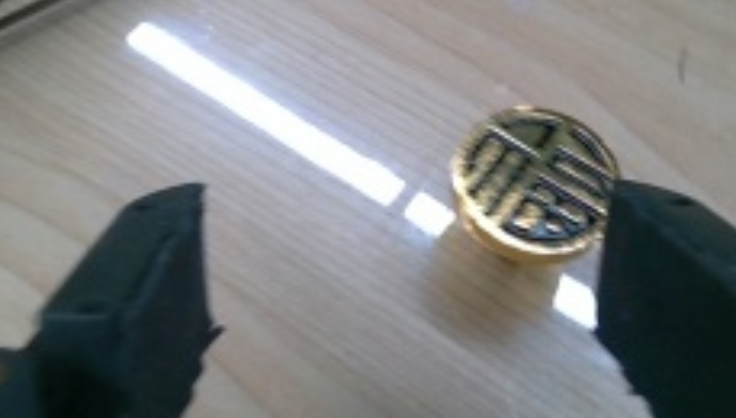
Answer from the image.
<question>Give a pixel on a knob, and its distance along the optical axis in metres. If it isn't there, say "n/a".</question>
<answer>(x=531, y=181), 0.141 meters</answer>
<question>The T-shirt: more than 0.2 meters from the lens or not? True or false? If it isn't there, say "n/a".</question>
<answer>n/a</answer>
